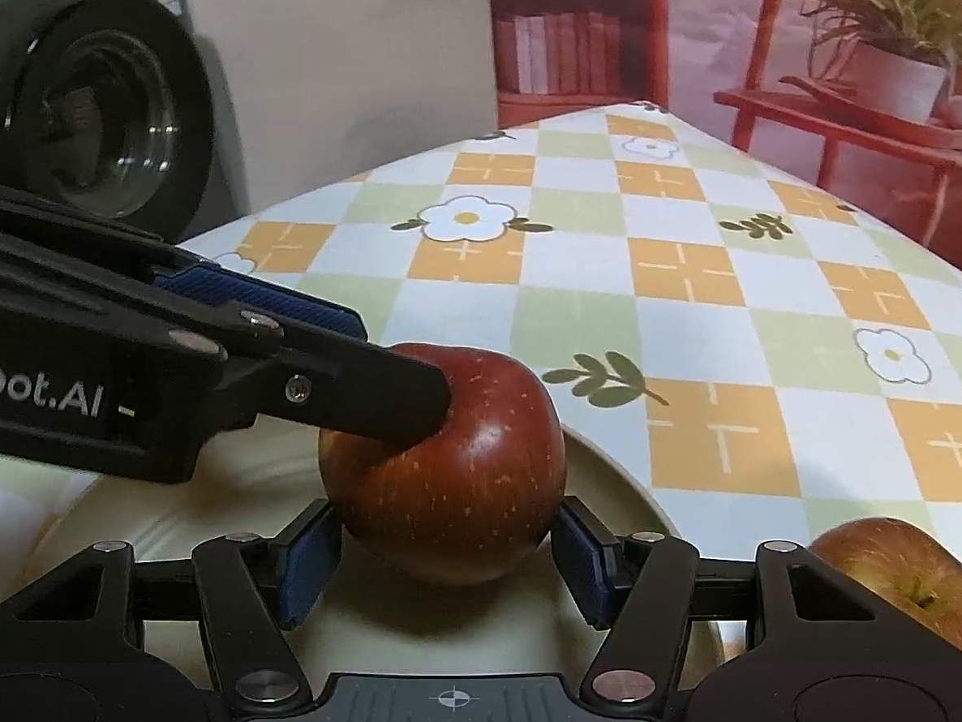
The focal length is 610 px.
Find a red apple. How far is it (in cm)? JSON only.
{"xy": [454, 508], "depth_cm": 12.0}
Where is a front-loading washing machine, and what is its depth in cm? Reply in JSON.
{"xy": [49, 68], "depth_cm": 68.0}
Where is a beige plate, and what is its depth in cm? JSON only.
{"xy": [373, 621], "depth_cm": 16.1}
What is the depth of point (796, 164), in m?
0.669
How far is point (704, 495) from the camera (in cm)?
18.8
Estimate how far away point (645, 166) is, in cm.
38.7
